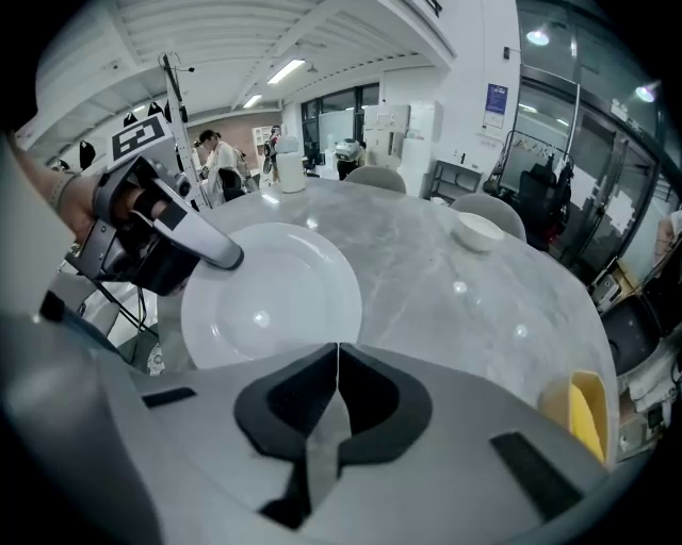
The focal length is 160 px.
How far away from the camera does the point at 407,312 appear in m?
0.180

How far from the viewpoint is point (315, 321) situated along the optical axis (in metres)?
0.130

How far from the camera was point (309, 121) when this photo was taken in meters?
3.976

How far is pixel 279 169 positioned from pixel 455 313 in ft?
1.939

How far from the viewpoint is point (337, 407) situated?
110mm

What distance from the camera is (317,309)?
13.4 cm

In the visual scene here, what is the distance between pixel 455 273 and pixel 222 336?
0.306 metres

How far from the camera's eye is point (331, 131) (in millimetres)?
3702

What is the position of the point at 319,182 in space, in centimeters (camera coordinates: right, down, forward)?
(-9.2, -34.1, 61.0)

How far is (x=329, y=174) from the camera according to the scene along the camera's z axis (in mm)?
4248

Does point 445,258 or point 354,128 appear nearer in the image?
point 445,258

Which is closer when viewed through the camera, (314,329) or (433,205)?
(314,329)

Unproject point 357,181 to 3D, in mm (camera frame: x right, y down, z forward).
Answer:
(66, -348, 616)

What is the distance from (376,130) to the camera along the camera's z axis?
240.6 centimetres

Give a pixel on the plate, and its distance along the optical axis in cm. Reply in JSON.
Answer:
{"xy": [271, 294], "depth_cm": 12.3}

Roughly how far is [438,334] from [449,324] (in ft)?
0.074

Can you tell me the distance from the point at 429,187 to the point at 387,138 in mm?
1162

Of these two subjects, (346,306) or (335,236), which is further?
(335,236)
